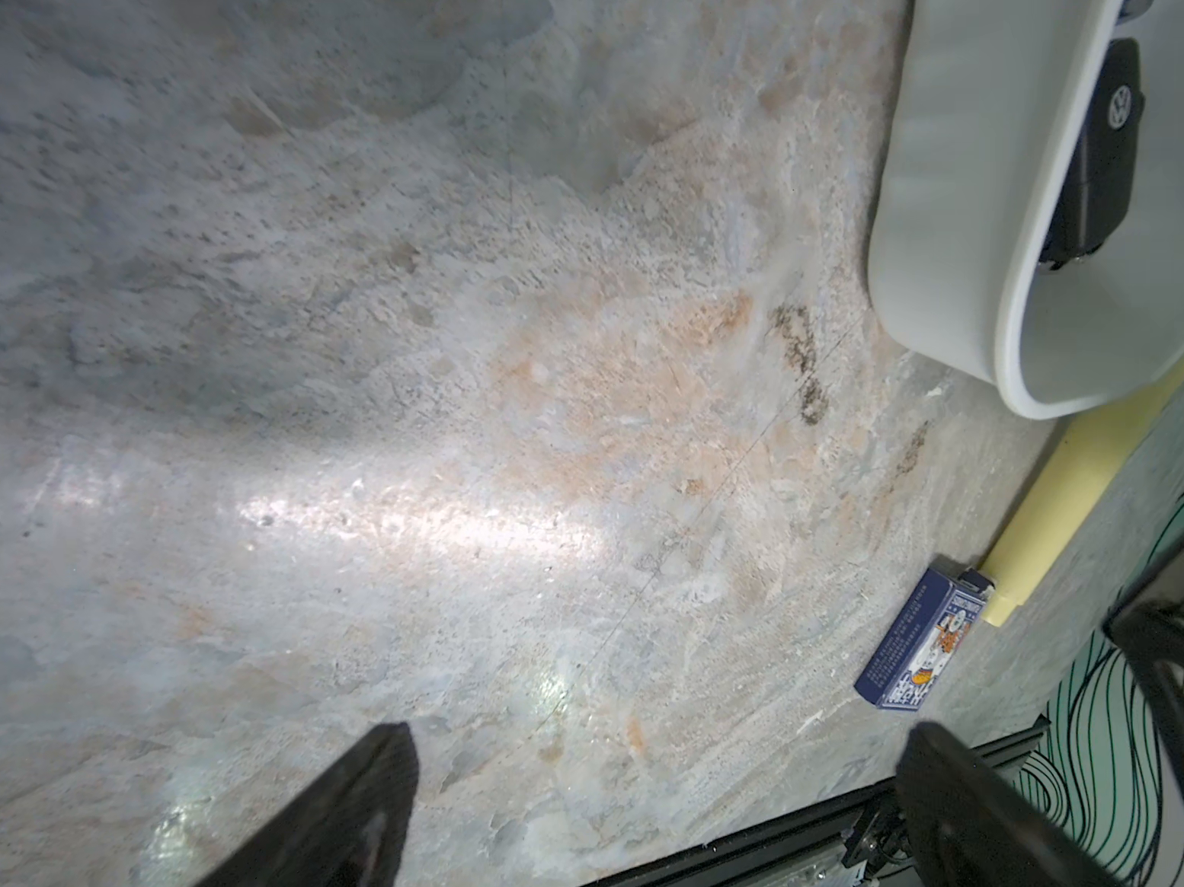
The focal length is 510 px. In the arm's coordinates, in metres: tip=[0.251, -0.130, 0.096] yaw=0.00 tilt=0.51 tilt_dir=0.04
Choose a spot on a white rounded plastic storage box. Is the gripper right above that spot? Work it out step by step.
White rounded plastic storage box: pixel (1070, 335)
Spot straight below the gripper: (519, 512)
Offset right in the image ≈ 0.238 m
Offset up in the image ≈ 0.033 m
Image right, in the arm's axes = (cos(yaw), sin(yaw)) = (cos(0.00), sin(0.00)) = (1.000, 0.000)
Image up, in the arm's axes = (-sin(yaw), cos(yaw)) = (0.000, 1.000)
Move = offset right × image right + offset up × image up = 0.238 × (1.000, 0.000) + 0.033 × (0.000, 1.000) = (0.238, 0.033) m
New position = tip + move = (0.251, -0.130) + (0.238, 0.033) = (0.489, -0.097) m
Length of the move = √(0.238² + 0.033²) = 0.240 m
Lined up (within 0.02 m)? 0.240 ≥ 0.02, so no
